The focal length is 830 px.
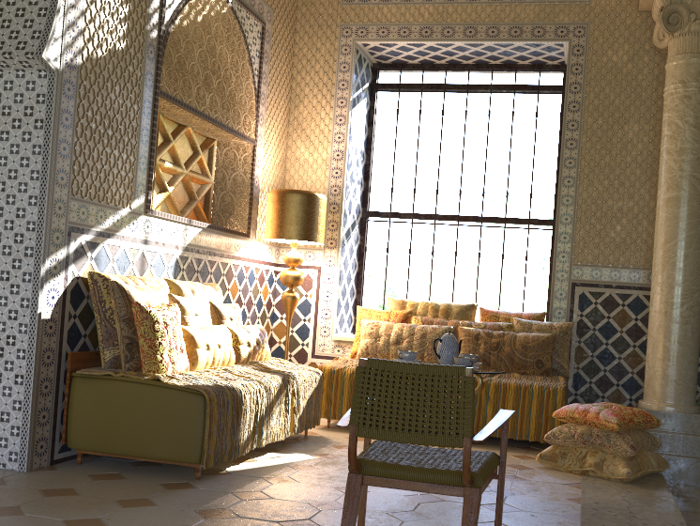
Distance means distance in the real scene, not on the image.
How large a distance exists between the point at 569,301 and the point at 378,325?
241 centimetres

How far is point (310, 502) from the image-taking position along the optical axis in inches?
240

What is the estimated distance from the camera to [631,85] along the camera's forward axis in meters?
10.2

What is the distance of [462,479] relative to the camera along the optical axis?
14.1 ft

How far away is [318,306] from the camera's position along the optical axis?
36.6 feet

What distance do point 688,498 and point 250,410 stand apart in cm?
435

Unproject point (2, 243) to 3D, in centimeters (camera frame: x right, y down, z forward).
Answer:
(-270, -14, 666)

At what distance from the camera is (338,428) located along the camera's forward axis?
969cm

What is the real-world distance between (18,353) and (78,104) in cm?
205

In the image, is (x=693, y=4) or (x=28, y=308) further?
(x=693, y=4)

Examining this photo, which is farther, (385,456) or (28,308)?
(28,308)

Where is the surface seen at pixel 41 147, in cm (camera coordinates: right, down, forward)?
(-236, -88, 659)

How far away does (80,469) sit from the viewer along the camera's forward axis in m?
6.73

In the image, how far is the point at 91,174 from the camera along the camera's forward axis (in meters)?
7.16

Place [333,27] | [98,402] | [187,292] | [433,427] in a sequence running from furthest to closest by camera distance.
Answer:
[333,27] > [187,292] > [98,402] > [433,427]

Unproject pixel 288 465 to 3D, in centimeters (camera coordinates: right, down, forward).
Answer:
(-55, 180, 738)

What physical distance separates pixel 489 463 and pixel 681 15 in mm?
6710

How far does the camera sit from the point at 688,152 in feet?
29.9

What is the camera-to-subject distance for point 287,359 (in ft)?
34.2

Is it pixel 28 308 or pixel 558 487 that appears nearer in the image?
pixel 28 308

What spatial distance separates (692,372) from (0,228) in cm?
710

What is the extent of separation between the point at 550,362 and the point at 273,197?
3.88 m

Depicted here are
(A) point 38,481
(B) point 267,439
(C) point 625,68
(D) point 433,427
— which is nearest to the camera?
(D) point 433,427
